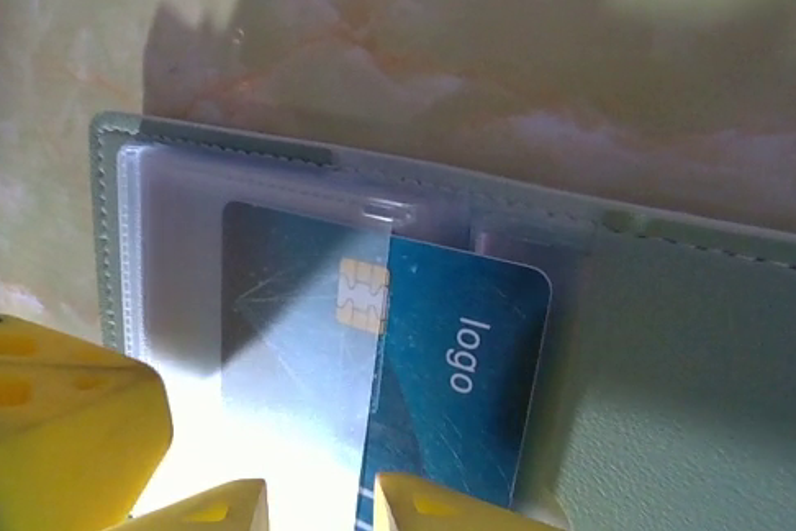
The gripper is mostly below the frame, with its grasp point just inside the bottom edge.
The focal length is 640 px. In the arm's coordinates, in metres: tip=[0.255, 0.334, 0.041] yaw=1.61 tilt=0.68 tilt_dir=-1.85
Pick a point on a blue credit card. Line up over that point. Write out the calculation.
Blue credit card: at (465, 312)
Where the gripper would land: (388, 450)
Offset right in the picture ≈ 0.012 m
Offset up in the picture ≈ 0.027 m
Picture right, in the arm's axes = (cos(yaw), sin(yaw)) = (cos(1.61), sin(1.61)) = (-0.039, 0.999)
Picture up, in the arm's axes = (-sin(yaw), cos(yaw)) = (-0.999, -0.039)
Move = offset right * picture right + offset up * picture up = 0.012 * (-0.039, 0.999) + 0.027 * (-0.999, -0.039) = (-0.027, 0.011) m
Target = tip + move = (0.255, 0.334) + (-0.027, 0.011) = (0.228, 0.345) m
Length of the move = sqrt((-0.027)^2 + 0.011^2) = 0.029 m
Lined up before moving (within 0.02 m)? 0.029 >= 0.02, so no
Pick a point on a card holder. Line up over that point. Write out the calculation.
Card holder: at (677, 444)
Where the gripper would land: (388, 450)
Offset right in the picture ≈ 0.042 m
Offset up in the picture ≈ 0.013 m
Picture right, in the arm's axes = (cos(yaw), sin(yaw)) = (cos(1.61), sin(1.61)) = (-0.039, 0.999)
Picture up, in the arm's axes = (-sin(yaw), cos(yaw)) = (-0.999, -0.039)
Move = offset right * picture right + offset up * picture up = 0.042 * (-0.039, 0.999) + 0.013 * (-0.999, -0.039) = (-0.015, 0.041) m
Target = tip + move = (0.255, 0.334) + (-0.015, 0.041) = (0.240, 0.375) m
Length of the move = sqrt((-0.015)^2 + 0.041^2) = 0.044 m
Lined up before moving (within 0.02 m)? 0.044 >= 0.02, so no
